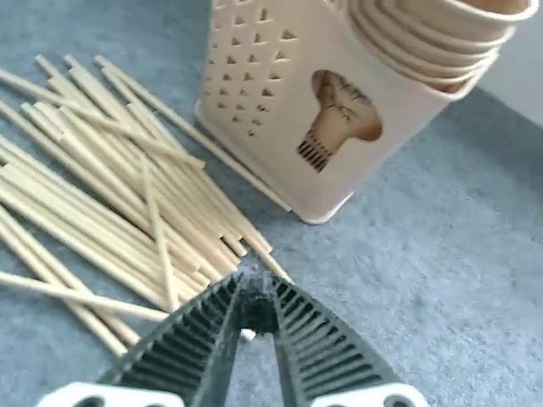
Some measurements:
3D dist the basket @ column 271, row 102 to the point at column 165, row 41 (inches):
5.9
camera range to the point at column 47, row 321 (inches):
8.6
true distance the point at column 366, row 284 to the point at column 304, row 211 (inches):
2.9
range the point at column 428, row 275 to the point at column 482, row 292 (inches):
2.1
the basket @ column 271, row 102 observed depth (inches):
9.4
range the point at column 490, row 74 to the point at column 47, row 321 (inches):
19.4
